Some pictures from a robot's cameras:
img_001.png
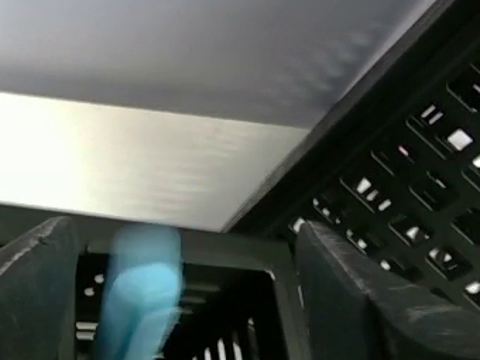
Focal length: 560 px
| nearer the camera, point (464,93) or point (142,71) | Point (464,93). |
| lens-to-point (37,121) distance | 35.6 cm. |
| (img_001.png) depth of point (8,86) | 36.8 cm. |
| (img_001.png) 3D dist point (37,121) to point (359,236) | 22.3 cm. |
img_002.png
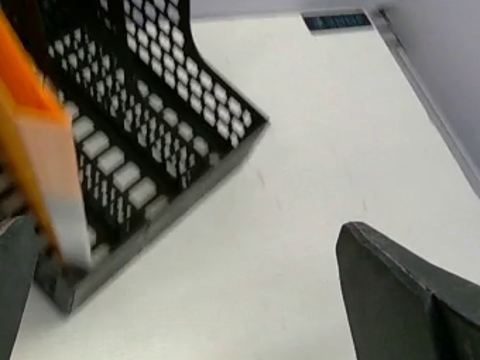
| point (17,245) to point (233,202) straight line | 46.0 cm. |
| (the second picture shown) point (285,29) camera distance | 74.8 cm. |
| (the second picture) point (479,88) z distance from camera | 75.8 cm. |
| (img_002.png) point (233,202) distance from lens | 59.3 cm. |
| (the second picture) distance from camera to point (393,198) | 66.5 cm. |
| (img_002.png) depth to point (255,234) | 58.3 cm. |
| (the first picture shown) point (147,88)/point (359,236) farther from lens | Point (147,88). |
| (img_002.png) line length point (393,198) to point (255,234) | 18.8 cm. |
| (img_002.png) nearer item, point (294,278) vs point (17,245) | Point (17,245). |
